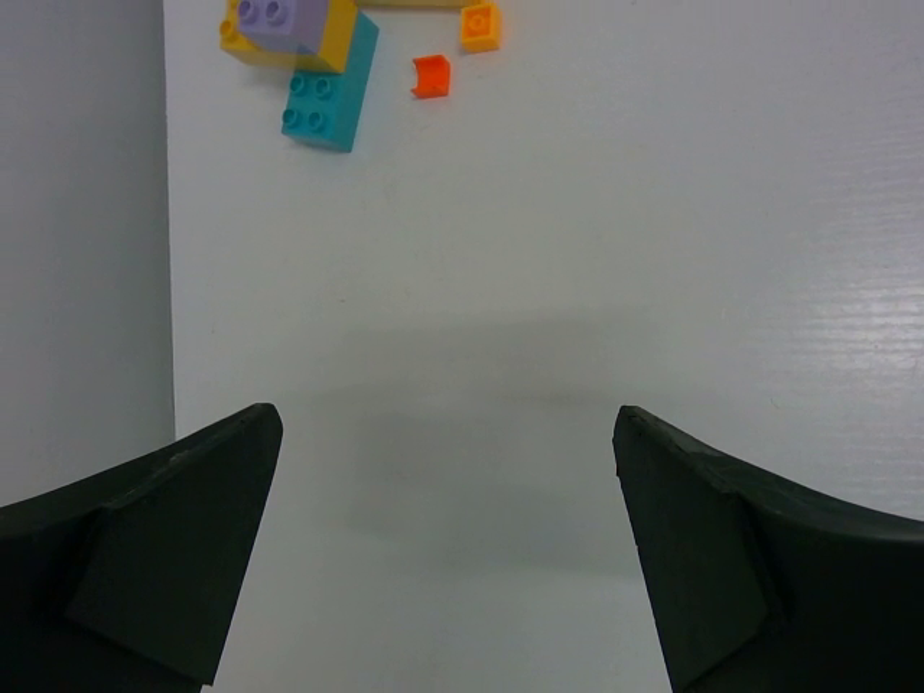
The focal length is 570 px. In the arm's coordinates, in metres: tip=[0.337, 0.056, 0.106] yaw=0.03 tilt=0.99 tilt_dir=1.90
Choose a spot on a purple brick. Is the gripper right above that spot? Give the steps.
Purple brick: pixel (277, 25)
Going straight down, the gripper lands at: (554, 401)
Offset right in the picture ≈ -0.100 m
Offset up in the picture ≈ 0.159 m
Picture right, in the arm's axes = (cos(yaw), sin(yaw)) = (cos(0.03), sin(0.03)) = (1.000, 0.030)
Picture up, in the arm's axes = (-sin(yaw), cos(yaw)) = (-0.030, 1.000)
Move = offset right × picture right + offset up × picture up = -0.100 × (1.000, 0.030) + 0.159 × (-0.030, 1.000) = (-0.105, 0.156) m
New position = tip + move = (0.337, 0.056) + (-0.105, 0.156) = (0.232, 0.212) m
Distance to move = √((-0.105)² + 0.156²) = 0.188 m
Lined up (within 0.02 m)? 0.188 ≥ 0.02, so no
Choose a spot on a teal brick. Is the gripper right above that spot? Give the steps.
Teal brick: pixel (322, 111)
Going straight down, the gripper lands at: (554, 401)
Offset right in the picture ≈ -0.107 m
Offset up in the picture ≈ 0.139 m
Picture right, in the arm's axes = (cos(yaw), sin(yaw)) = (cos(0.03), sin(0.03)) = (1.000, 0.030)
Picture up, in the arm's axes = (-sin(yaw), cos(yaw)) = (-0.030, 1.000)
Move = offset right × picture right + offset up × picture up = -0.107 × (1.000, 0.030) + 0.139 × (-0.030, 1.000) = (-0.111, 0.136) m
New position = tip + move = (0.337, 0.056) + (-0.111, 0.136) = (0.226, 0.192) m
Distance to move = √((-0.111)² + 0.136²) = 0.176 m
Lined up (within 0.02 m)? 0.176 ≥ 0.02, so no
